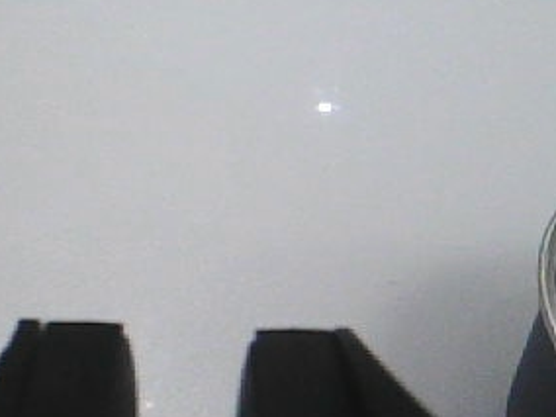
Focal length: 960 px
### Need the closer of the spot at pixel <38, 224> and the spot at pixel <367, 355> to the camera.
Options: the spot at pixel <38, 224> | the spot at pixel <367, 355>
the spot at pixel <367, 355>

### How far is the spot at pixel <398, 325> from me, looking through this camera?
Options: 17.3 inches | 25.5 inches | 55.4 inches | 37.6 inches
17.3 inches

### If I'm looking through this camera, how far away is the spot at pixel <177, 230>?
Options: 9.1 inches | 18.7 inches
18.7 inches

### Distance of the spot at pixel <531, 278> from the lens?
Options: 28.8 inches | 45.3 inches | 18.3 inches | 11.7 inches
18.3 inches

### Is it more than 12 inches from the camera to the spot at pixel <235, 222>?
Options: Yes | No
Yes

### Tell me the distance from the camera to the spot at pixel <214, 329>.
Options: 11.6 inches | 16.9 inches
16.9 inches

